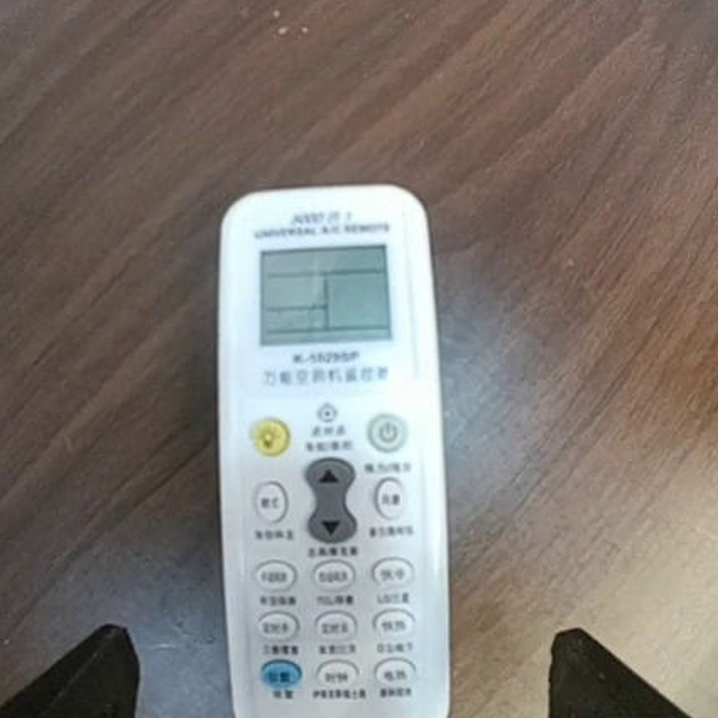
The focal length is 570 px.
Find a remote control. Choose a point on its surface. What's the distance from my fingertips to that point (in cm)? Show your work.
Where the fingertips would meet: at (341, 664), depth ≈ 9.3 cm
Remote control: at (330, 382), depth ≈ 12.2 cm
Ahead = object depth - fingertip depth = 12.2 - 9.3 = 2.9 cm
Right of the fingertips ≈ -0.2 cm
Down from the fingertips ≈ -5.0 cm
Total distance = √(ahead² + right² + down²) = √(2.9² + (-0.2)² + (-5.0)²) = 5.8 cm
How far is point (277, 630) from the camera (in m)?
0.113
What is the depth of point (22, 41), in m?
0.173
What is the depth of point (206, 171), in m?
0.157
